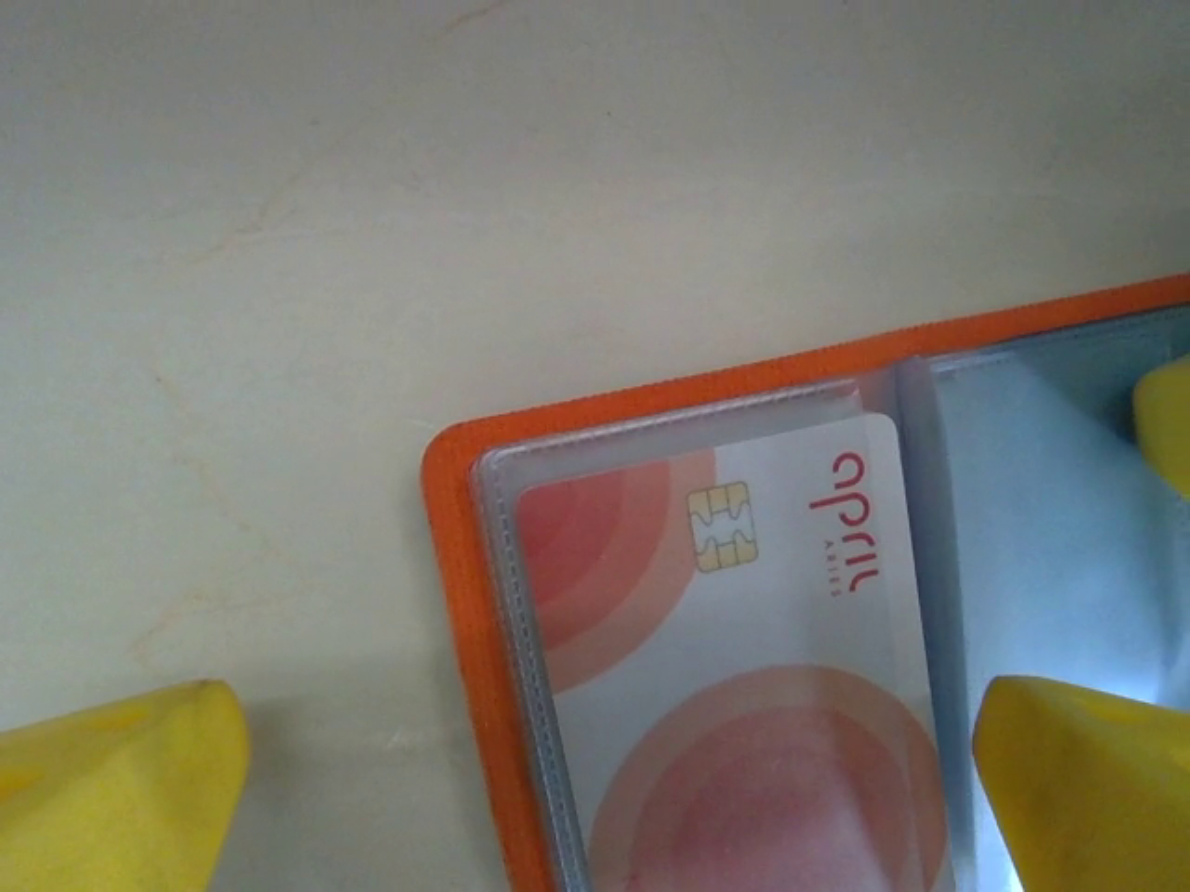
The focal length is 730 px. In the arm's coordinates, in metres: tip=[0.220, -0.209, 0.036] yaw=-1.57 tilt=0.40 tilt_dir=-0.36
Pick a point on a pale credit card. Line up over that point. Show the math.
Pale credit card: pixel (744, 634)
Spot straight below the gripper: (593, 675)
Gap right in the image ≈ 0.023 m
Gap up in the image ≈ 0.005 m
Image right, in the arm's axes = (cos(yaw), sin(yaw)) = (cos(-1.57), sin(-1.57)) = (0.001, -1.000)
Image up, in the arm's axes = (-sin(yaw), cos(yaw)) = (1.000, 0.001)
Move = gap right · image right + gap up · image up = 0.023 · (0.001, -1.000) + 0.005 · (1.000, 0.001) = (0.005, -0.023) m
Goal = tip + move = (0.220, -0.209) + (0.005, -0.023) = (0.225, -0.232) m
Distance to move = √(0.005² + (-0.023)²) = 0.024 m
Lined up before the move (within 0.02 m)? 0.024 ≥ 0.02, so no
